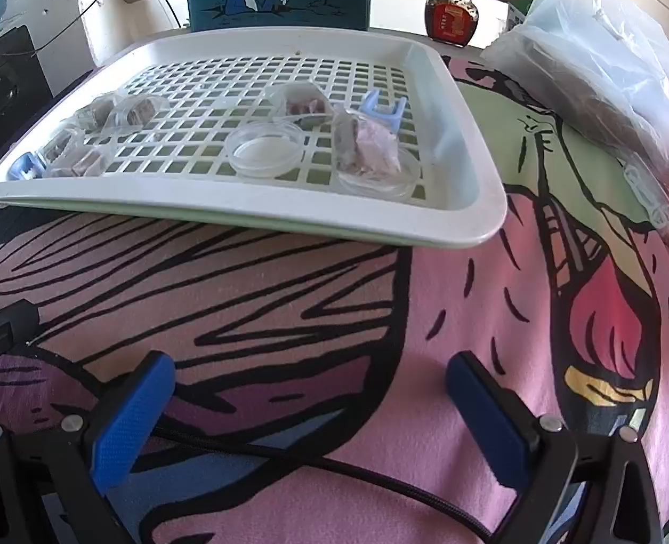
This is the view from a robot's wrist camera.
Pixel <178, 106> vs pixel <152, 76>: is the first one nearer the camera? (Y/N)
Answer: Y
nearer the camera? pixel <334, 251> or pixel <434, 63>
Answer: Pixel <334, 251>
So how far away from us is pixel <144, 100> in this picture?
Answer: 176 mm
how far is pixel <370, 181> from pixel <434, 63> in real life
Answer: 147 mm
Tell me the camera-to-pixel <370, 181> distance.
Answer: 147 mm
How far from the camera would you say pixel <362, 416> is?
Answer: 104 mm
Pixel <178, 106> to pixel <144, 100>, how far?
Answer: 29 mm
